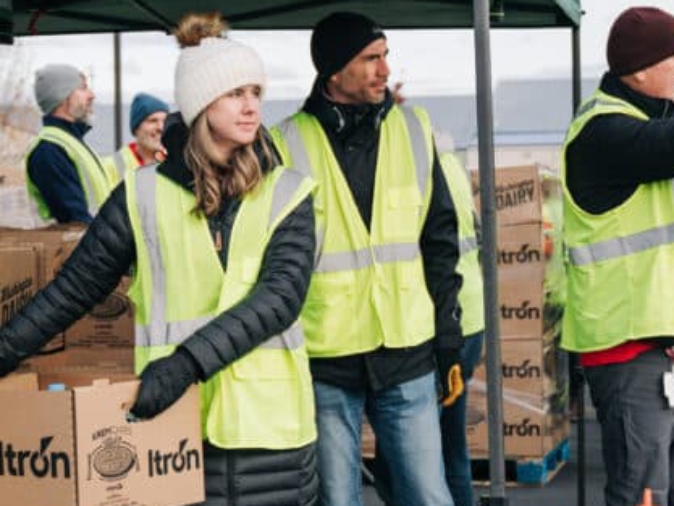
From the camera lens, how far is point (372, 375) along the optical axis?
4361 millimetres

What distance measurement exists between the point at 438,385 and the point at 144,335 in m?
1.22

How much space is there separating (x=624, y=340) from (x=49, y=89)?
363 cm

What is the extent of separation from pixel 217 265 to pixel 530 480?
4.42m

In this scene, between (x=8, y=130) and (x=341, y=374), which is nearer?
(x=341, y=374)

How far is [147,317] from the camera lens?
3827mm

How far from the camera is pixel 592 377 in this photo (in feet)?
14.9

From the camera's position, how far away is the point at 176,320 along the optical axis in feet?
12.4

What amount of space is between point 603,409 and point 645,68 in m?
1.07

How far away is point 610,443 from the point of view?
447 cm

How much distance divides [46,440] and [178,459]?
0.33 metres

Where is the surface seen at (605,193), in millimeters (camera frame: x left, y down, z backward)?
(-829, -185, -4438)

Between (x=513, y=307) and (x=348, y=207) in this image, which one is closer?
(x=348, y=207)

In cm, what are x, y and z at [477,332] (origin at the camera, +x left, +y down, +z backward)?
(-57, 32, -580)

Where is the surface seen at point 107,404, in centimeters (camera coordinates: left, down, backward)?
(57, 38, -361)

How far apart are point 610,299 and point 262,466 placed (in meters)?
1.29

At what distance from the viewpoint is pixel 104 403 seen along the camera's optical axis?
3607 millimetres

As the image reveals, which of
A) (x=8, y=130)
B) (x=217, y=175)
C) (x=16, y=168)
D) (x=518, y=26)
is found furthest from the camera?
(x=8, y=130)

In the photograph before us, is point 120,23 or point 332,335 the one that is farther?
point 120,23

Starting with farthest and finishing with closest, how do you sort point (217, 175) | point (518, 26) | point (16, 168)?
1. point (16, 168)
2. point (518, 26)
3. point (217, 175)

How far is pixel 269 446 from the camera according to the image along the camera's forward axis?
3746 mm

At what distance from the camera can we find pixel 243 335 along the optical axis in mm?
3676

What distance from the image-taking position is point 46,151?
6.75m
